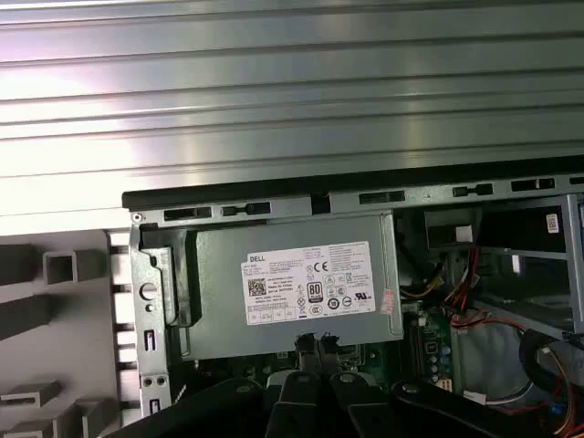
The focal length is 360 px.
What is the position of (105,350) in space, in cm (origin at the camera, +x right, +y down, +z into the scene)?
(-18.7, 12.8, 35.9)

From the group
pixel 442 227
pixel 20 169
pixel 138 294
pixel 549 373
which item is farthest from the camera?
pixel 20 169

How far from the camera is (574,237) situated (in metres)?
0.216

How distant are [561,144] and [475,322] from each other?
215 millimetres

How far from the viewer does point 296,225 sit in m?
0.215

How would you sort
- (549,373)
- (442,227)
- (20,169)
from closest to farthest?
(442,227) → (549,373) → (20,169)

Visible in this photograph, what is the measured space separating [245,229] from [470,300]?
234mm

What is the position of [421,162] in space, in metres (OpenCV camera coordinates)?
(0.137, -0.064, 0.381)

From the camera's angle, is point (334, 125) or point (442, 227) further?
point (334, 125)

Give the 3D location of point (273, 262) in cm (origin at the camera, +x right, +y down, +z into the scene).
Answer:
(-1.1, 2.3, 21.5)

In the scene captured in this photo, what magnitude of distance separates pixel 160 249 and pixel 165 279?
0.017 m

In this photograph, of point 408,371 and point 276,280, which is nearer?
point 276,280

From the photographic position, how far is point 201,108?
375mm

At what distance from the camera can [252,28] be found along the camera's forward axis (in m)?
0.378

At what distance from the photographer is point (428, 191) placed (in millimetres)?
210

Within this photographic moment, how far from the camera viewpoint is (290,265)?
21.5cm

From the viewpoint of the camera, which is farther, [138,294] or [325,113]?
[325,113]

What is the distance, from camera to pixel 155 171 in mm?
371

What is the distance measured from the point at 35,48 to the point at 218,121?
0.205 m

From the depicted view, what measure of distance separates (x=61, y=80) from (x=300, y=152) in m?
0.259

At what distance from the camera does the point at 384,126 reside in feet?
1.248

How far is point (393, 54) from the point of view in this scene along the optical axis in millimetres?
383

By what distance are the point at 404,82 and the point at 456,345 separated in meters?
0.279
